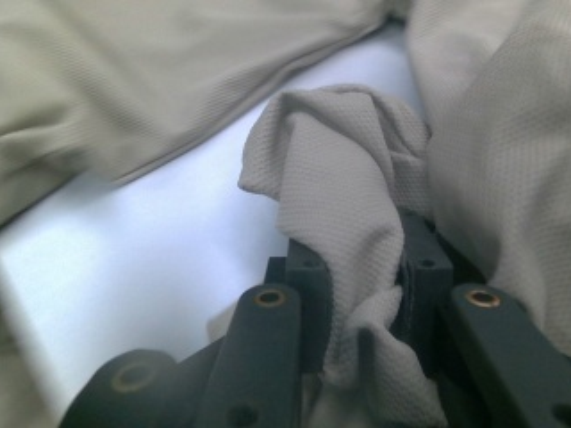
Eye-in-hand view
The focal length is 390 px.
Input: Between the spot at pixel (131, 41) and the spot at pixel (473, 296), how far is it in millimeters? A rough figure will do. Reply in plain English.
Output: About 174 millimeters, straight-line.
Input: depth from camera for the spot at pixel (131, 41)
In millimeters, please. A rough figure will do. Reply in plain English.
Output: It's roughly 176 millimeters from the lens.
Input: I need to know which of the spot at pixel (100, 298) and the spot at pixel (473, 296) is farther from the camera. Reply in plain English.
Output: The spot at pixel (100, 298) is more distant.
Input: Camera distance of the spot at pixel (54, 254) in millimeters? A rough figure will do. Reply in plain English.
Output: Maybe 130 millimeters.
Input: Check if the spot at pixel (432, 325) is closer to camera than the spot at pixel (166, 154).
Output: Yes.
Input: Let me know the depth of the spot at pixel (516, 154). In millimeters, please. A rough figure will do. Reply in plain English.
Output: I'd say 73 millimeters.
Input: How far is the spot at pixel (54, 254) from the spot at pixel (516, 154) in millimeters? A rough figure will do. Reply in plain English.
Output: Roughly 135 millimeters.
